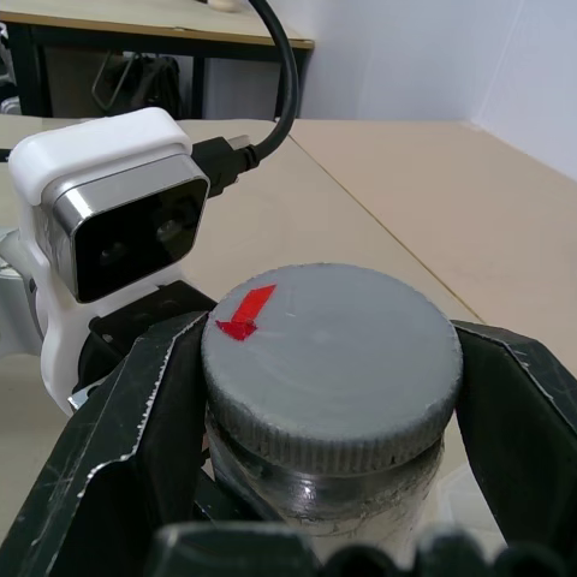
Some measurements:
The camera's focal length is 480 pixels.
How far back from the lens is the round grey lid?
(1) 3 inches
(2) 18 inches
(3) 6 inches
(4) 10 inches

1

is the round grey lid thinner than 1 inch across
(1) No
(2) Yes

1

